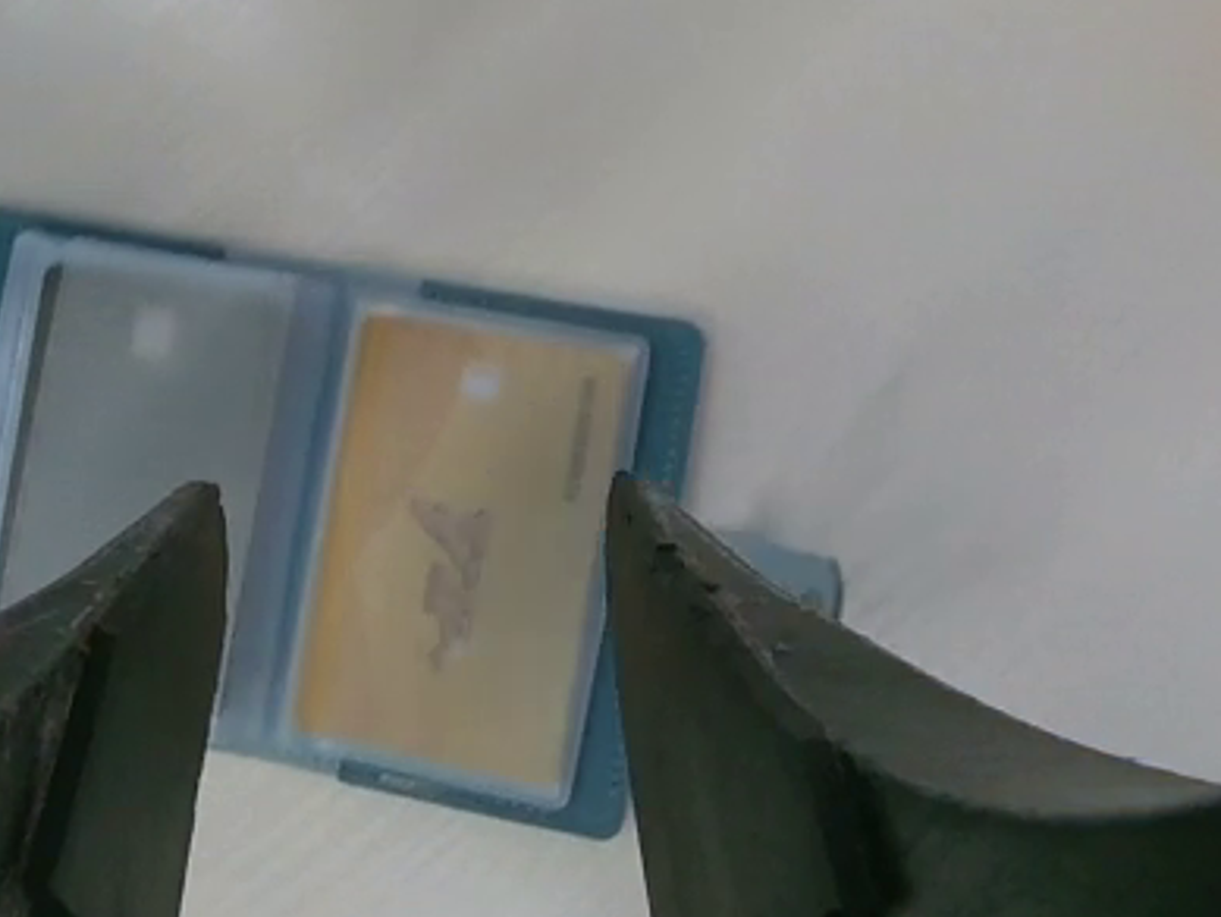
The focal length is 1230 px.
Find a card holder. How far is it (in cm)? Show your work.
Pixel: (409, 441)
Endpoints: (252, 753), (337, 267)
Size in the image = √((337 − 252)² + (753 − 267)²) = 493 px
Real size ≈ 10.1 cm
Depth = focal length × real size / size in the image = 1230 × 10.1 / 493 = 25.2 cm
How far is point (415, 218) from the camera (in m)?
0.256
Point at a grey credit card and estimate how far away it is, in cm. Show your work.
Pixel: (152, 384)
Endpoints: (23, 421), (264, 461)
Size in the image = √((264 − 23)² + (461 − 421)²) = 244 px
Real size ≈ 5.3 cm
Depth = focal length × real size / size in the image = 1230 × 5.3 / 244 = 26.7 cm
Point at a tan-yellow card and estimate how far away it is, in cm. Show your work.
Pixel: (453, 620)
Endpoints: (427, 763), (504, 321)
Size in the image = √((504 − 427)² + (763 − 321)²) = 449 px
Real size ≈ 9.0 cm
Depth = focal length × real size / size in the image = 1230 × 9.0 / 449 = 24.7 cm
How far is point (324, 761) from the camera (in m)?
0.250
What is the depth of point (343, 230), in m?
0.258
